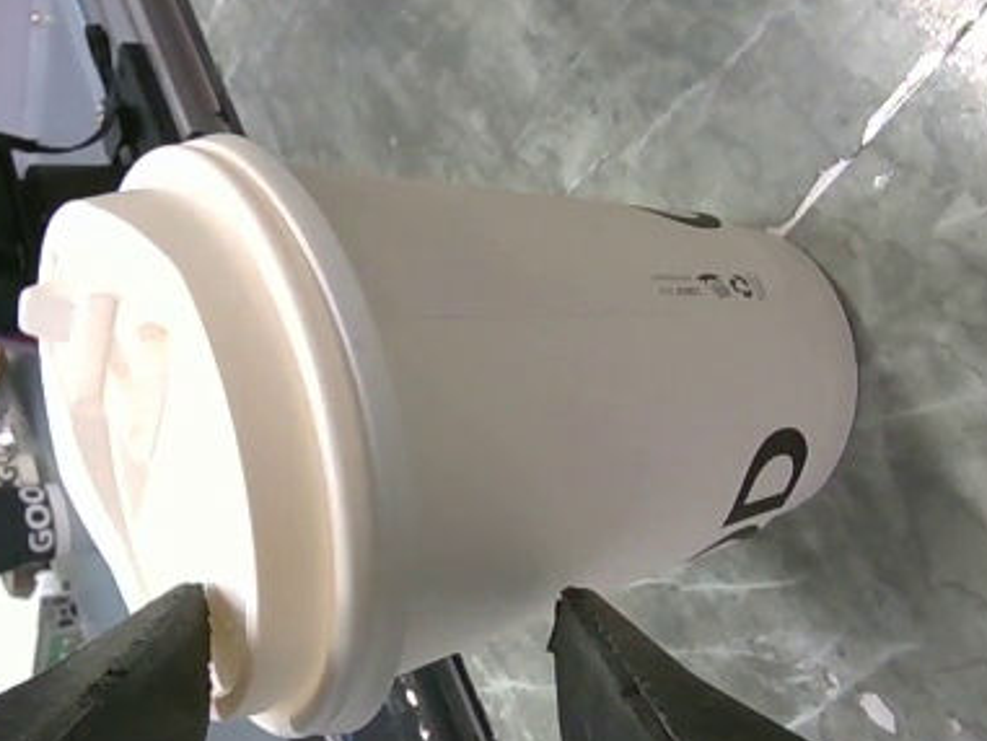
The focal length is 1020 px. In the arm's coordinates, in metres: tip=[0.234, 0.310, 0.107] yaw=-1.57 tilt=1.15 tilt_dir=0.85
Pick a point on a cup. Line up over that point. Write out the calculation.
Cup: pixel (387, 410)
Where the gripper would land: (735, 538)
Offset right in the image ≈ 0.022 m, after correcting for the viewing angle (in raw pixels, the point is left of the landing spot)
Offset up in the image ≈ 0.033 m
Image right, in the arm's axes = (cos(yaw), sin(yaw)) = (cos(-1.57), sin(-1.57)) = (0.001, -1.000)
Image up, in the arm's axes = (-sin(yaw), cos(yaw)) = (1.000, 0.001)
Move = offset right · image right + offset up · image up = 0.022 · (0.001, -1.000) + 0.033 · (1.000, 0.001) = (0.033, -0.022) m
New position = tip + move = (0.234, 0.310) + (0.033, -0.022) = (0.267, 0.288) m
Distance to move = √(0.033² + (-0.022)²) = 0.040 m
Already lined up (within 0.02 m)? 0.040 ≥ 0.02, so no
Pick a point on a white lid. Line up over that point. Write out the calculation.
White lid: pixel (213, 441)
Where the gripper would land: (735, 538)
Offset right in the image ≈ 0.008 m, after correcting for the viewing angle (in raw pixels, the point is left of the landing spot)
Offset up in the image ≈ 0.028 m
Image right, in the arm's axes = (cos(yaw), sin(yaw)) = (cos(-1.57), sin(-1.57)) = (0.001, -1.000)
Image up, in the arm's axes = (-sin(yaw), cos(yaw)) = (1.000, 0.001)
Move = offset right · image right + offset up · image up = 0.008 · (0.001, -1.000) + 0.028 · (1.000, 0.001) = (0.028, -0.008) m
New position = tip + move = (0.234, 0.310) + (0.028, -0.008) = (0.262, 0.302) m
Distance to move = √(0.028² + (-0.008)²) = 0.029 m
Already lined up (within 0.02 m)? 0.029 ≥ 0.02, so no
